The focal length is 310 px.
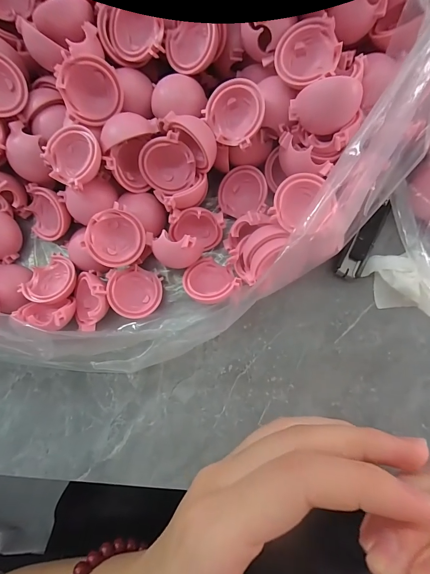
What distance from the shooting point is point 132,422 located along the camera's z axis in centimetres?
18.2

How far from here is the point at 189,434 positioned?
0.18 metres

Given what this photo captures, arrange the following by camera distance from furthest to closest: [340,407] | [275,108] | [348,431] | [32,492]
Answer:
[32,492]
[340,407]
[275,108]
[348,431]

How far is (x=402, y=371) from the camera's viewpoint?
0.18 m

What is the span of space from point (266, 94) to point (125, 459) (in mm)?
213

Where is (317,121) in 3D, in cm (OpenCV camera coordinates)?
(4.8, -7.8, 14.8)

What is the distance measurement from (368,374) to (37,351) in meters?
0.18

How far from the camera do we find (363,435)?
12.3 cm

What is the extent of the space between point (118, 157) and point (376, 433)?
0.17 m

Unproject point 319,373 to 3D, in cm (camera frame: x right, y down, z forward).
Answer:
(6.1, 5.0, 18.2)

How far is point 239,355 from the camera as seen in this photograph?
0.19m

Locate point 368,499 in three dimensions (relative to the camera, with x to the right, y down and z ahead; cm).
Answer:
(4.8, 6.6, 9.8)

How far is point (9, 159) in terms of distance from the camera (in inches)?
6.64

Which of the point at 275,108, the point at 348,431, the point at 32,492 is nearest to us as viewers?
the point at 348,431

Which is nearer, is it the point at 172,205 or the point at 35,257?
the point at 172,205

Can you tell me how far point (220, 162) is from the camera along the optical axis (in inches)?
6.93

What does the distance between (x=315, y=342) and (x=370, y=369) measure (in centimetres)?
3.4

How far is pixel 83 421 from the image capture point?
183 mm

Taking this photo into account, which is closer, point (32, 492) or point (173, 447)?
point (173, 447)

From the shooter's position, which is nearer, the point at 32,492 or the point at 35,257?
the point at 35,257

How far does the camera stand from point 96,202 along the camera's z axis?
172mm

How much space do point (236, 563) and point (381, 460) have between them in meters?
0.06

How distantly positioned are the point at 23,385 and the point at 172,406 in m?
0.09
